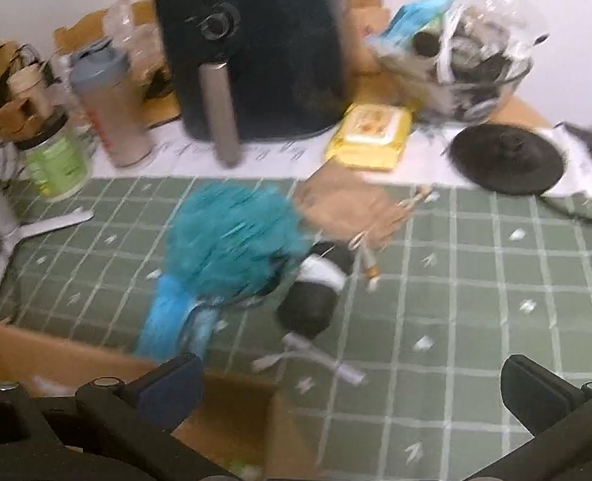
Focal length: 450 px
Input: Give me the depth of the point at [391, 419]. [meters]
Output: 0.337 m
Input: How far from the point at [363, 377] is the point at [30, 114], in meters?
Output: 0.554 m
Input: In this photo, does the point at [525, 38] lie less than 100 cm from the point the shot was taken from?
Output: yes
